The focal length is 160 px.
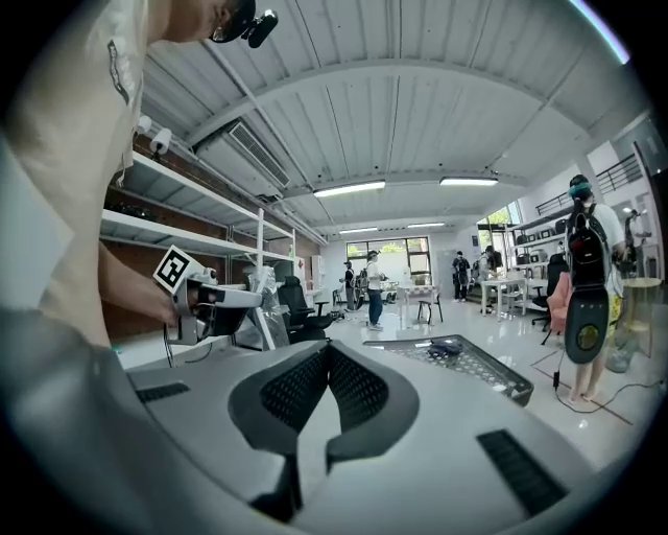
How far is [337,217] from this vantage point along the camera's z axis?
15.146 ft

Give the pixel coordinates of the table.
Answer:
(475, 369)

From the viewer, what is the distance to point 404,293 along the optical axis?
2.85 meters

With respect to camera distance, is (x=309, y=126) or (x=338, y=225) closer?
(x=309, y=126)

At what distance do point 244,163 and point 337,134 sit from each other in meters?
1.26

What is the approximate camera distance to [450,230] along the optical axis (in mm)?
4711

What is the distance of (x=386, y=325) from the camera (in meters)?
3.15

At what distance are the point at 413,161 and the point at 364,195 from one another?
1.39 m

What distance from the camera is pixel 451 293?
4.76 meters

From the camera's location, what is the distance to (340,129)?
162.3 centimetres

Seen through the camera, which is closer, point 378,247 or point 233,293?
point 233,293

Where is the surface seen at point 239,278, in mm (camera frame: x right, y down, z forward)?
(-1439, 186, 2159)

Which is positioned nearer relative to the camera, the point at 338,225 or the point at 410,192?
the point at 410,192

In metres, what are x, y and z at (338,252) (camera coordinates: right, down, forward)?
(0.113, -0.448, 5.109)

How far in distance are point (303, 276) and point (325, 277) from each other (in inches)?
76.73

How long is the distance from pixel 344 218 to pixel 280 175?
2695mm

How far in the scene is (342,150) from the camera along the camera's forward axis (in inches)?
79.97

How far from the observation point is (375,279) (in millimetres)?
3031
